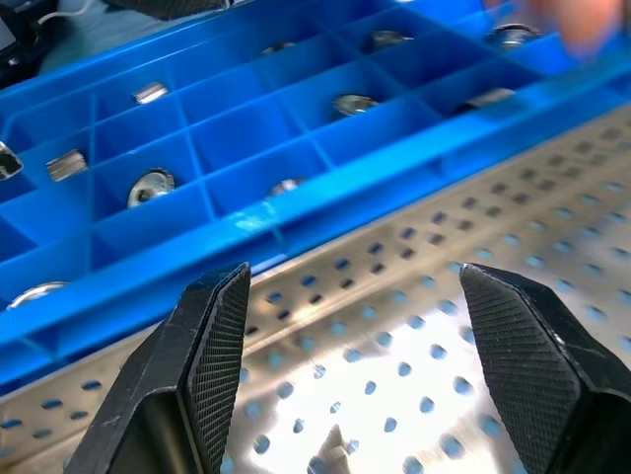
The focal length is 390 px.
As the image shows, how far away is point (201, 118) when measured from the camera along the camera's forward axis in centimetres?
26.6

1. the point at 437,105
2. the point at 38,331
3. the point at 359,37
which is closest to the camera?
the point at 38,331

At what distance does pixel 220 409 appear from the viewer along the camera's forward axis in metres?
0.074

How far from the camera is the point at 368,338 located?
0.535 feet

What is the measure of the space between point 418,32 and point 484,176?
0.156 meters

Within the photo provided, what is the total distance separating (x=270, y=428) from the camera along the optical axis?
0.148m

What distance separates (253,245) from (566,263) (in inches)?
5.28

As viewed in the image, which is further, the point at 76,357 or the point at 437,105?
the point at 437,105

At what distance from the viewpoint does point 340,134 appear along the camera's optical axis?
197 mm

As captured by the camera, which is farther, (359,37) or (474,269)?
(359,37)

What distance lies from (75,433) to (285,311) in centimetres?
9.6

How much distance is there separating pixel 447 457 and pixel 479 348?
0.060m

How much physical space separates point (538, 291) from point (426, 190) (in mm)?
83

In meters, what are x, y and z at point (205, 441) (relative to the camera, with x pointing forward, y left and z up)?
(0.066, 0.018, -0.035)

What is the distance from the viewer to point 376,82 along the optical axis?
0.736 ft

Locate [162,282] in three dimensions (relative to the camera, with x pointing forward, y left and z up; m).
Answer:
(0.139, 0.053, -0.016)

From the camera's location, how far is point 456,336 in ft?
0.513

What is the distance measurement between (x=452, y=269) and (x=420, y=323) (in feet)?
0.102

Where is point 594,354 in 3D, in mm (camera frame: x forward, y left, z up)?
(63, -46, -19)

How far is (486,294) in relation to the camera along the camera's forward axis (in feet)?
0.298

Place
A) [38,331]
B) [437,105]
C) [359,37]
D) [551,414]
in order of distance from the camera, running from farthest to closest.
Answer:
[359,37]
[437,105]
[38,331]
[551,414]

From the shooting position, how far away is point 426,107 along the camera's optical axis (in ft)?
0.619

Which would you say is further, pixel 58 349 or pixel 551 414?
pixel 58 349
